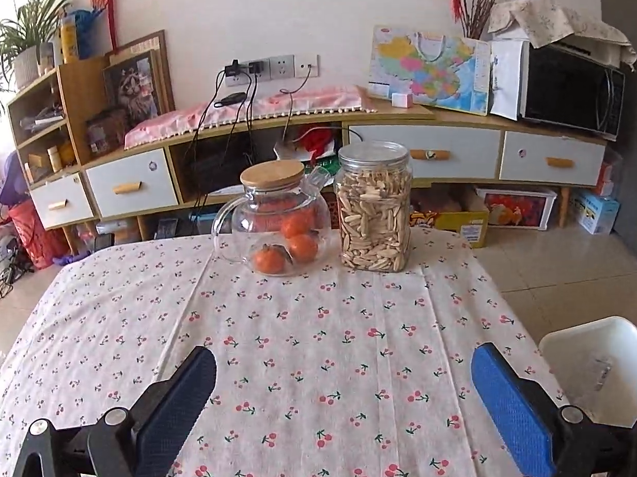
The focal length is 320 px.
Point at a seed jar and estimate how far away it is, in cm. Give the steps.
Location: (374, 209)
Edges: (370, 271), (375, 141)
Span in pixels = √((375 - 370)² + (271 - 141)²) = 130 px
True span ≈ 16.6 cm
Depth = focal length · true span / span in pixels = 320 · 16.6 / 130 = 40.9 cm
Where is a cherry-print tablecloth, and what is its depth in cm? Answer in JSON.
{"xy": [298, 331], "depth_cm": 34.0}
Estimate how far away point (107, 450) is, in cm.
5.0
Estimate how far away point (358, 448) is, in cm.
23.0
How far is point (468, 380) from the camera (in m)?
0.274
